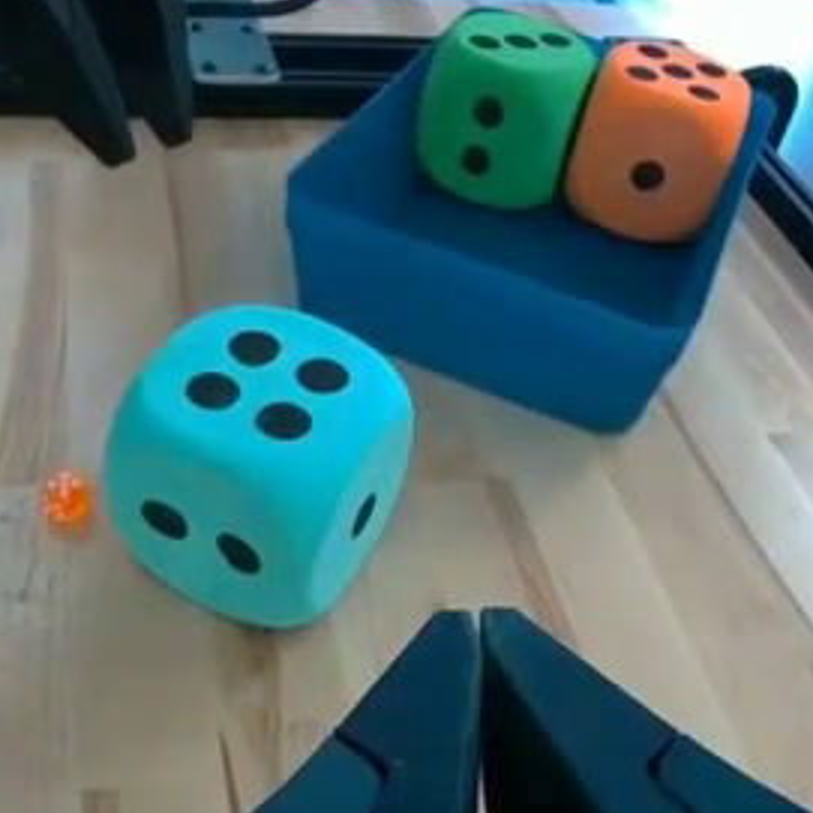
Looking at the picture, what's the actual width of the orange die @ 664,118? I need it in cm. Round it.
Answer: 8 cm
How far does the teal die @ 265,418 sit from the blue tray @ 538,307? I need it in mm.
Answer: 142 mm
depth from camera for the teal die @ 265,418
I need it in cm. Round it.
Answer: 30 cm
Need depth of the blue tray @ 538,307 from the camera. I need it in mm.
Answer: 392 mm
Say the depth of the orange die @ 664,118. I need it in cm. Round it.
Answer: 49 cm
